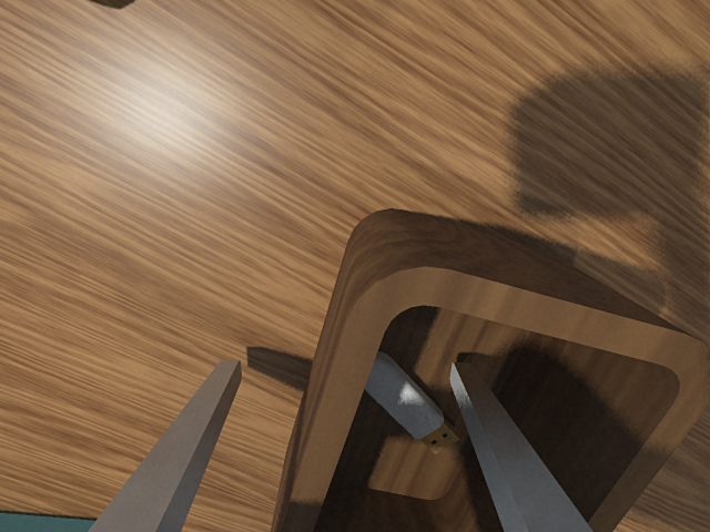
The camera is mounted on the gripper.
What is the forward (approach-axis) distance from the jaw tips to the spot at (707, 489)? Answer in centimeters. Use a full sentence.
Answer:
Moving straight along its axis, the tool tip reaches the level of the spot at (707, 489) after 0.8 cm.
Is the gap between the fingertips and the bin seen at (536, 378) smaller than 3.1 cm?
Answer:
No.
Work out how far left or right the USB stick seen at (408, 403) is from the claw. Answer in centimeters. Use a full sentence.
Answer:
Laterally, the USB stick seen at (408, 403) lies away from the gripper tips by 2.2 cm to the right.
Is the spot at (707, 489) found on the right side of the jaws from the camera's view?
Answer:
Yes.
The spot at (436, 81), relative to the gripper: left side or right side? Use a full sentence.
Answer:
With respect to the fingers, the spot at (436, 81) is located on the right.
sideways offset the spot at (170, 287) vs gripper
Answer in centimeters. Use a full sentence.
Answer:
To line the gripper up with the spot at (170, 287), it needs to move 6.2 cm to the left.
